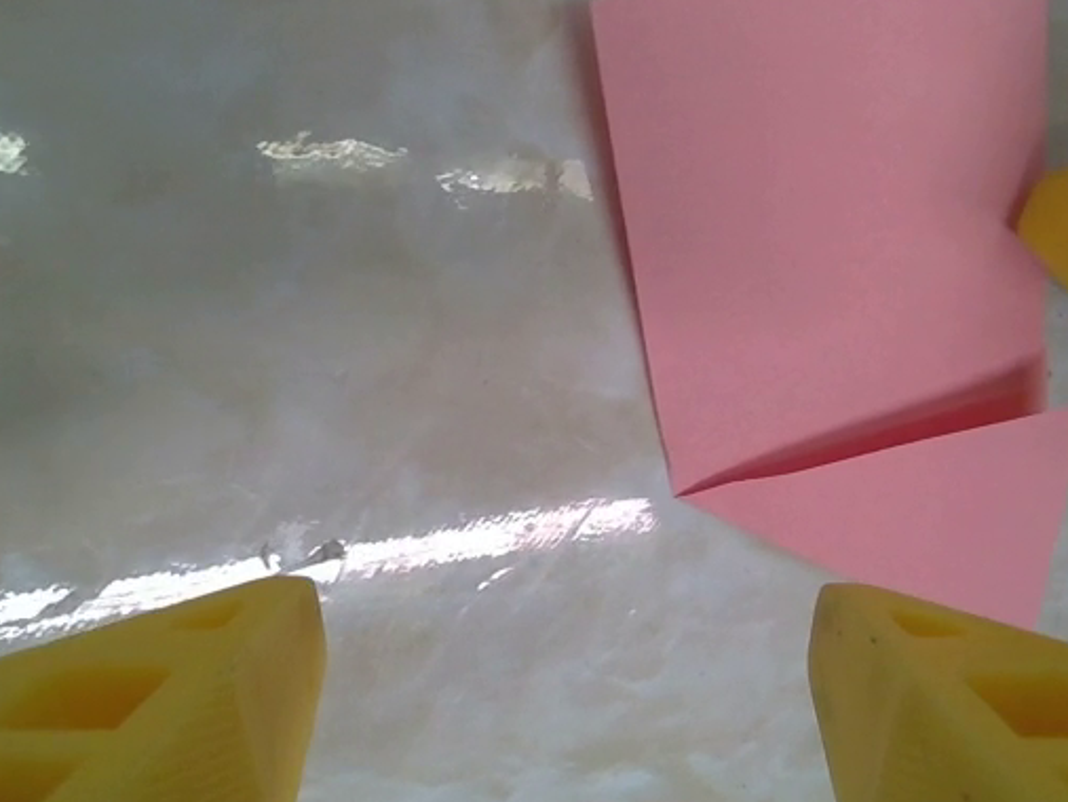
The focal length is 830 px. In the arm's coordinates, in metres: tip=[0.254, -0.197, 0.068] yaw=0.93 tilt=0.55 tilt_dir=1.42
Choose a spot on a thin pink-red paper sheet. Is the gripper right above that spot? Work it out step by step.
Thin pink-red paper sheet: at (826, 115)
Where the gripper would land: (409, 455)
Error right in the image: about 0.087 m
Error up in the image: about 0.059 m
Image right, in the arm's axes = (cos(yaw), sin(yaw)) = (cos(0.93), sin(0.93)) = (0.598, 0.802)
Image up, in the arm's axes = (-sin(yaw), cos(yaw)) = (-0.802, 0.598)
Move = error right * image right + error up * image up = 0.087 * (0.598, 0.802) + 0.059 * (-0.802, 0.598) = (0.005, 0.105) m
New position = tip + move = (0.254, -0.197) + (0.005, 0.105) = (0.259, -0.092) m
Length of the move = sqrt(0.005^2 + 0.105^2) = 0.105 m
Lined up (within 0.02 m)? 0.105 >= 0.02, so no
